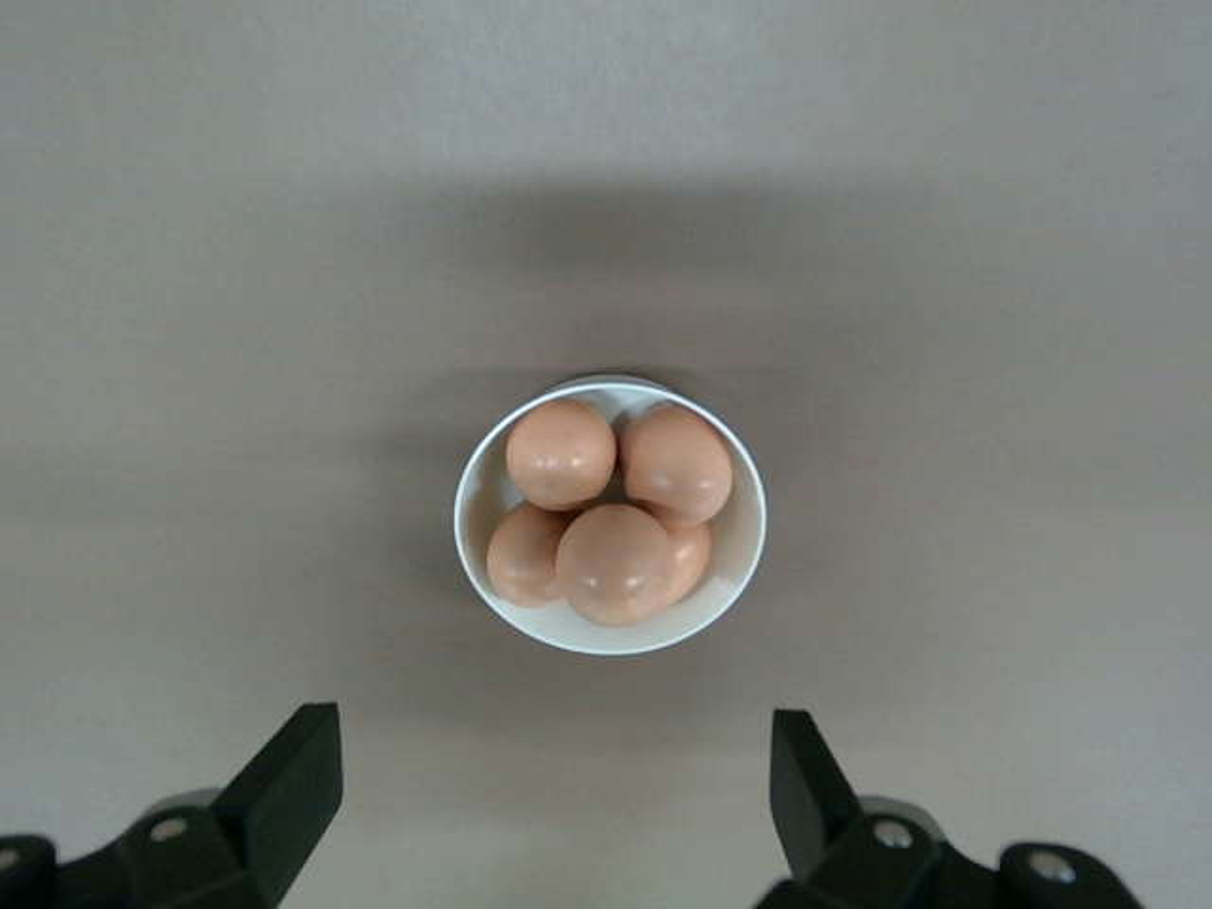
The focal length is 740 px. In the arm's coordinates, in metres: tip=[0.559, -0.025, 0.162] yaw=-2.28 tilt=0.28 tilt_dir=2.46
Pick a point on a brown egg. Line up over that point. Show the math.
Brown egg: at (561, 445)
Going straight down, the gripper lands at: (573, 513)
Gap right in the picture ≈ -0.004 m
Gap up in the picture ≈ 0.022 m
Picture right, in the arm's axes = (cos(yaw), sin(yaw)) = (cos(-2.28), sin(-2.28)) = (-0.651, -0.759)
Picture up, in the arm's axes = (-sin(yaw), cos(yaw)) = (0.759, -0.651)
Move = gap right · picture right + gap up · picture up = -0.004 · (-0.651, -0.759) + 0.022 · (0.759, -0.651) = (0.019, -0.011) m
Target = tip + move = (0.559, -0.025) + (0.019, -0.011) = (0.578, -0.036) m
Distance to move = √(0.019² + (-0.011)²) = 0.022 m
Already lined up (within 0.02 m)? 0.022 ≥ 0.02, so no
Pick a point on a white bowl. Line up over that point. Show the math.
White bowl: at (485, 493)
Going straight down, the gripper lands at: (573, 513)
Gap right in the picture ≈ -0.035 m
Gap up in the picture ≈ -0.007 m, ignoring height (the point only appears above the landing spot because of the viewpoint)
Picture right, in the arm's axes = (cos(yaw), sin(yaw)) = (cos(-2.28), sin(-2.28)) = (-0.651, -0.759)
Picture up, in the arm's axes = (-sin(yaw), cos(yaw)) = (0.759, -0.651)
Move = gap right · picture right + gap up · picture up = -0.035 · (-0.651, -0.759) + (-0.007) · (0.759, -0.651) = (0.017, 0.031) m
Target = tip + move = (0.559, -0.025) + (0.017, 0.031) = (0.576, 0.006) m
Distance to move = √(0.017² + 0.031²) = 0.035 m
Already lined up (within 0.02 m)? 0.035 ≥ 0.02, so no
